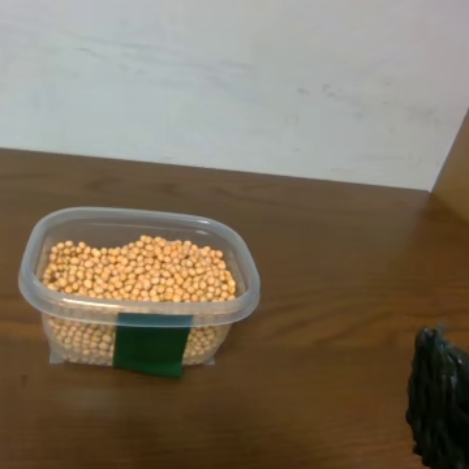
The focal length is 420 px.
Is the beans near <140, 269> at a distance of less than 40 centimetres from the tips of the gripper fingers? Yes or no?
yes
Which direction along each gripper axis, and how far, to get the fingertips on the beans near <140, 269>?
left: 4.0 centimetres, down: 8.5 centimetres, forward: 20.4 centimetres
